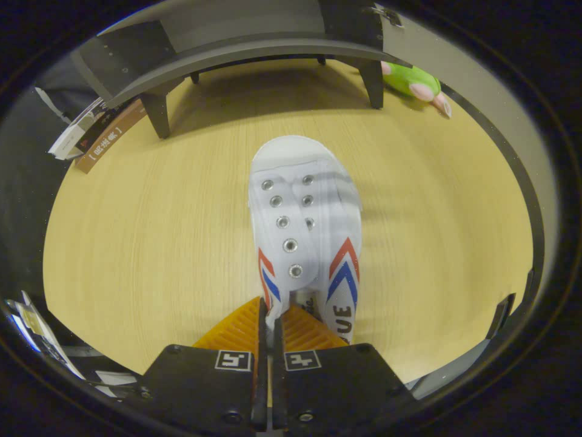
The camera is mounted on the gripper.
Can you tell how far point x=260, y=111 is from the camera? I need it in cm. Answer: The depth is 26.3 cm.
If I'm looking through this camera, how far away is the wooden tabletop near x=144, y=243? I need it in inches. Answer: I'd estimate 6.9 in.
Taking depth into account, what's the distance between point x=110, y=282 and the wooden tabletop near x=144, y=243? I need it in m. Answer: Somewhere around 0.087 m.
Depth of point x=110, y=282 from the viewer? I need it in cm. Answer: Depth: 15.0 cm.
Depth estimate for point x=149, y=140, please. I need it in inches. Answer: Close to 10.1 in.
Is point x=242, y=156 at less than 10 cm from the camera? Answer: no
